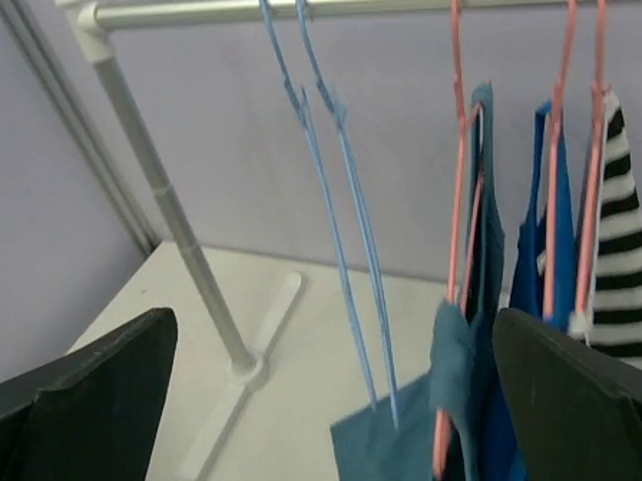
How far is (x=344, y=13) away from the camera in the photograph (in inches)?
14.54

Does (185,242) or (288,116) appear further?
(288,116)

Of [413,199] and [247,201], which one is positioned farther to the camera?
[247,201]

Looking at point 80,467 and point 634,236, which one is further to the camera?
point 634,236

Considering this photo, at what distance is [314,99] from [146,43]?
24.6 cm

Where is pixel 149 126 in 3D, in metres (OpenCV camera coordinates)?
(-0.264, -0.176, 0.876)

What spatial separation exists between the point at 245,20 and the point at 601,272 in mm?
401

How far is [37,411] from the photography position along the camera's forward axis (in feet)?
0.28

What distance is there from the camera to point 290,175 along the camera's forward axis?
0.82m

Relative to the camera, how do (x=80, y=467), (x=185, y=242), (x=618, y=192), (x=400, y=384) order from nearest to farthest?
(x=80, y=467), (x=618, y=192), (x=185, y=242), (x=400, y=384)

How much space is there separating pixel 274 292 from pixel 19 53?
515mm

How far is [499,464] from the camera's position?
1.413 feet

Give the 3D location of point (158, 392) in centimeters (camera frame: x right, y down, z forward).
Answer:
(-3.9, 3.7, 13.6)

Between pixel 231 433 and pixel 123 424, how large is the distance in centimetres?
65.8

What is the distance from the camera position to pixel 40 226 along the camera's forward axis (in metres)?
0.90

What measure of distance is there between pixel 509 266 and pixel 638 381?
712 mm

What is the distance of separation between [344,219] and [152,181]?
1.131ft

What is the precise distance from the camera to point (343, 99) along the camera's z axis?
0.69 m

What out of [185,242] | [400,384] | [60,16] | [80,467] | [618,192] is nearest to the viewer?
[80,467]

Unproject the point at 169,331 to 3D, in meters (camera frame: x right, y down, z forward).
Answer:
(-0.039, 0.024, 0.147)

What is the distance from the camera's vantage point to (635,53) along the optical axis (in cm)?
51.9

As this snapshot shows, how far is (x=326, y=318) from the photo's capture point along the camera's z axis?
2.767 feet

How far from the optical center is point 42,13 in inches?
31.59
